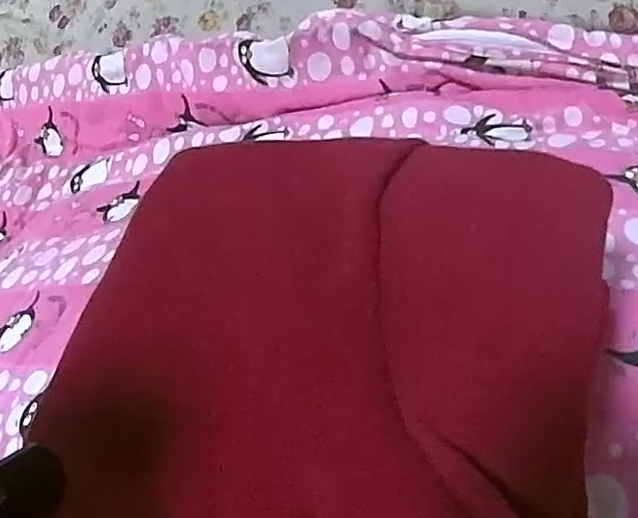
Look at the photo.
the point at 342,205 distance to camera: 8 inches
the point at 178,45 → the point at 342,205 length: 15 inches
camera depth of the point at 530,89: 16 inches
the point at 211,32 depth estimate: 21 inches
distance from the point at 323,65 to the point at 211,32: 5 inches
